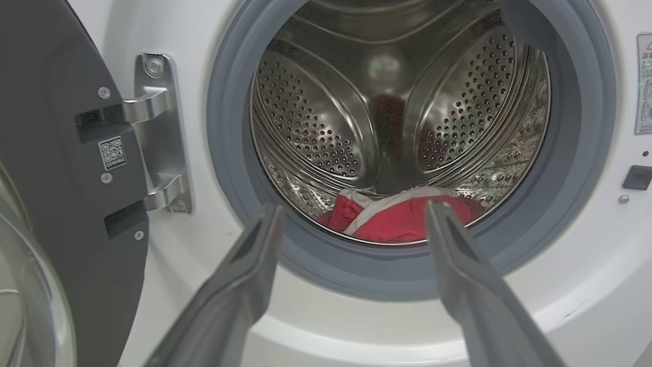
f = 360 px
Input: Can you tell how much farther the camera is from the spot at (443,66) than from the spot at (292,274)?
Output: around 26.4 centimeters
Input: Can you tell how much farther the camera is from the spot at (252,189) than from the spot at (68,24)?
Output: around 12.6 centimeters
Input: Can you tell how much farther the camera is from the spot at (180,150) than from the spot at (103,8)?
Output: around 6.4 centimeters
Input: What's the distance from my viewpoint to the spot at (166,126)?
Output: around 31.8 centimeters
